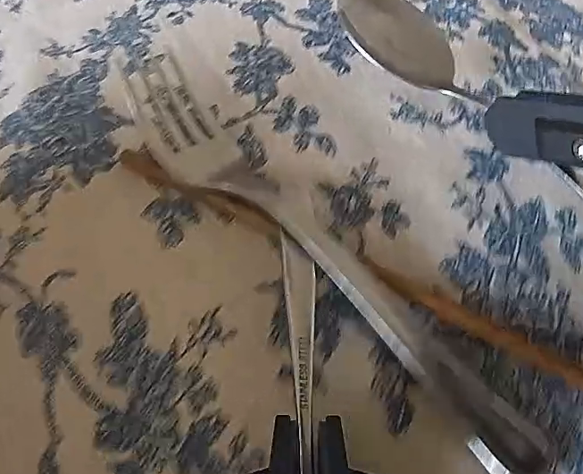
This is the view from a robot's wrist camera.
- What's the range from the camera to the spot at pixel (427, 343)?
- Approximately 0.139 m.
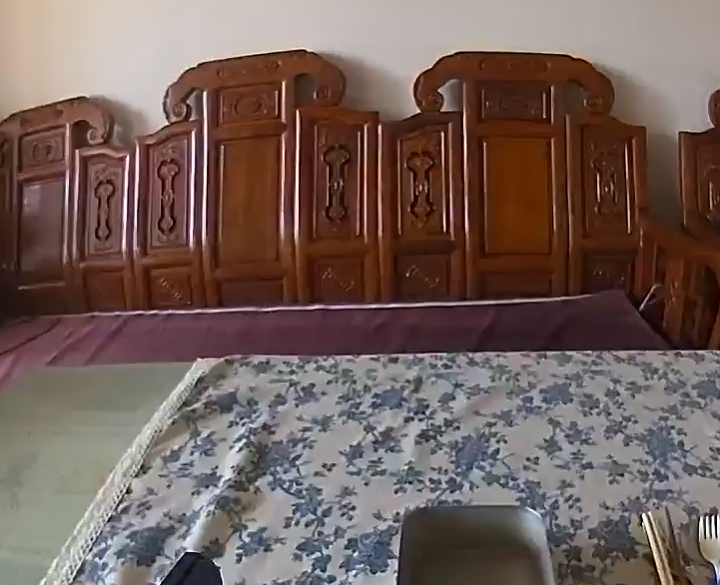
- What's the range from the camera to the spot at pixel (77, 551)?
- Approximately 0.555 m.
